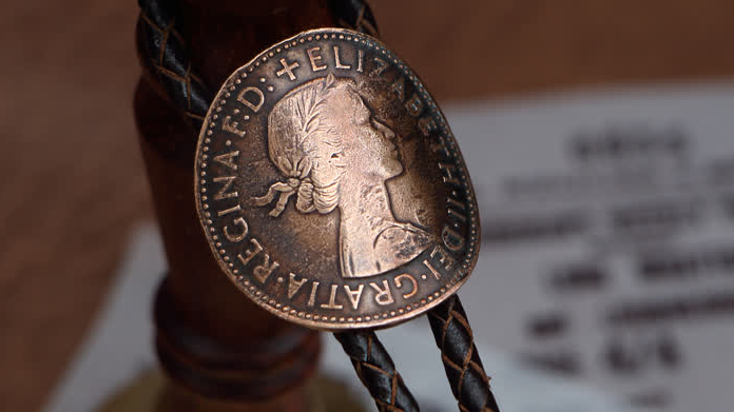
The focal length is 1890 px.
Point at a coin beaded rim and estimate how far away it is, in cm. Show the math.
Pixel: (262, 294)
Edge pixels: (251, 60), (405, 319)
Span in pixels = √((405 - 251)² + (319 - 60)²) = 301 px
Actual span ≈ 2.5 cm
Distance = focal length × actual span / span in pixels = 1890 × 2.5 / 301 = 15.7 cm
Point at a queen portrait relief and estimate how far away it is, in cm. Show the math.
Pixel: (342, 173)
Edge pixels: (295, 89), (392, 268)
Span in pixels = √((392 - 295)² + (268 - 89)²) = 204 px
Actual span ≈ 1.7 cm
Distance = focal length × actual span / span in pixels = 1890 × 1.7 / 204 = 15.8 cm
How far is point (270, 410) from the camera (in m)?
0.19
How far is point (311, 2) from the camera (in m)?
0.17
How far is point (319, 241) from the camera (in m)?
0.16
